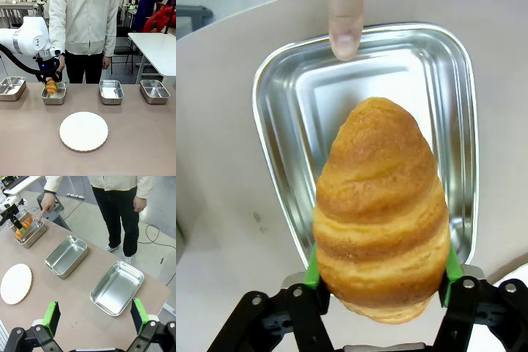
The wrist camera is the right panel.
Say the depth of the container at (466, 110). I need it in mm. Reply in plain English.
159 millimeters or so.

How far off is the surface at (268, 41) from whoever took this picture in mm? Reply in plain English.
Roughly 169 millimeters from the viewpoint.

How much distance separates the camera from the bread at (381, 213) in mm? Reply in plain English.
96 millimeters or so.

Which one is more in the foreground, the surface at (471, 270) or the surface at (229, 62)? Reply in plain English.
The surface at (471, 270) is the nearer one.

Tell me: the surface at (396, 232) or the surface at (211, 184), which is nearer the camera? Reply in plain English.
The surface at (396, 232), I think.

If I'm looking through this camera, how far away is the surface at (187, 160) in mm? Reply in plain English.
203 millimeters or so.

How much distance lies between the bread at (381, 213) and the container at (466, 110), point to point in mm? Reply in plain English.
Approximately 106 millimeters.

